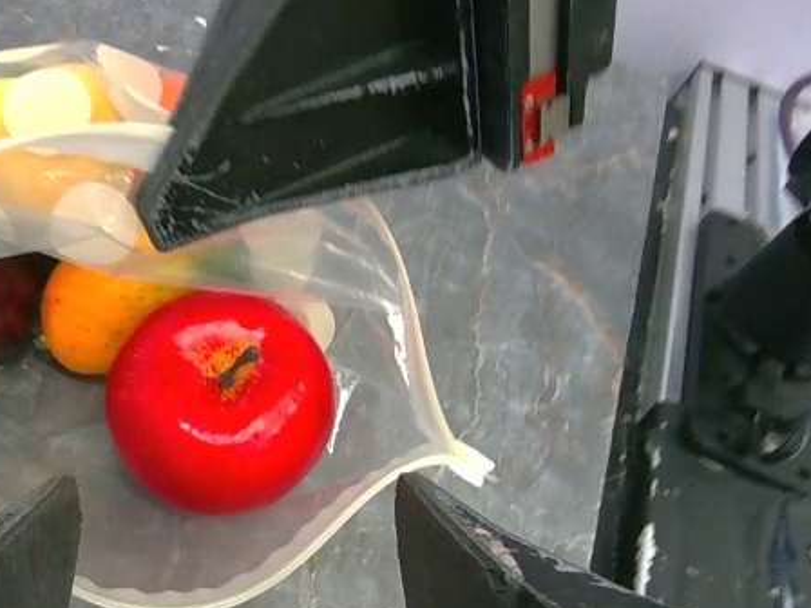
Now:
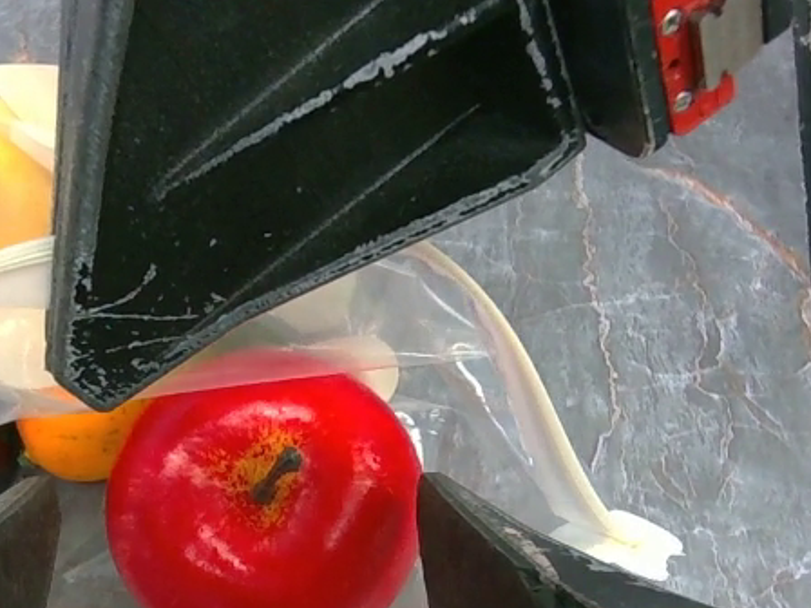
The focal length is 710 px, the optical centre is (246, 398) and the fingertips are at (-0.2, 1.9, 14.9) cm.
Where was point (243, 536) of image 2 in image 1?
[207, 405]
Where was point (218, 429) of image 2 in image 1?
[205, 328]
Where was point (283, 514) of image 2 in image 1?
[237, 394]
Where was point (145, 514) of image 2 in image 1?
[143, 374]
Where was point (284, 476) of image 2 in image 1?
[244, 366]
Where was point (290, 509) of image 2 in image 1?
[243, 391]
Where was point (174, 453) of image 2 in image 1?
[171, 337]
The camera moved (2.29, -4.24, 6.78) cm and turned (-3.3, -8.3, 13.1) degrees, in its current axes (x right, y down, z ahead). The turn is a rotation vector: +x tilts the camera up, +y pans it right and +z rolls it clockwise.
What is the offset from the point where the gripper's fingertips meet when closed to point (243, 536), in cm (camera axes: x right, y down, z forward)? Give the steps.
Match in image 1: (207, 405)
Lens distortion: small
With the camera's turn undone = (207, 405) rotated by (3.3, 8.3, -13.1) degrees = (307, 361)
Shift in y = 361 - 536 = -175 px
Pixels from centre = 361 - 398 = -37 px
Depth = (focal length · move down - pixels from centre · move ahead) / shift = (710 · (-4.24) - (-37) · 6.78) / (-175) = (-3010.4 - (-250.86)) / (-175) = -2759.54 / (-175) = 15.8 cm
Right of the camera = (x - centre x) · depth / focal length = (243 - 246) · 15.8 / 710 = -0.1 cm
Down from the camera = (y - centre y) · depth / focal length = (536 - 398) · 15.8 / 710 = 3.1 cm
From the fingertips = (right, down, depth) - fingertips = (-0.1, 3.1, 15.8) - (-0.2, 1.9, 14.9) = (0.1, 1.2, 0.9) cm
Would closing now pinch that exact spot? maybe
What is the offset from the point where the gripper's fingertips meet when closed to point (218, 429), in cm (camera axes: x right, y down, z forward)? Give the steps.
Match in image 1: (205, 328)
Lens distortion: small
With the camera's turn undone = (205, 328) rotated by (3.3, 8.3, -13.1) degrees = (288, 286)
Shift in y = 286 - 429 = -143 px
Pixels from centre = 286 - 398 = -112 px
Depth = (focal length · move down - pixels from centre · move ahead) / shift = (710 · (-4.24) - (-112) · 6.78) / (-143) = (-3010.4 - (-759.36)) / (-143) = -2251.04 / (-143) = 15.7 cm
Right of the camera = (x - centre x) · depth / focal length = (218 - 246) · 15.7 / 710 = -0.6 cm
Down from the camera = (y - centre y) · depth / focal length = (429 - 398) · 15.7 / 710 = 0.7 cm
From the fingertips = (right, down, depth) - fingertips = (-0.6, 0.7, 15.7) - (-0.2, 1.9, 14.9) = (-0.4, -1.2, 0.8) cm
Would closing now pinch that exact spot? maybe
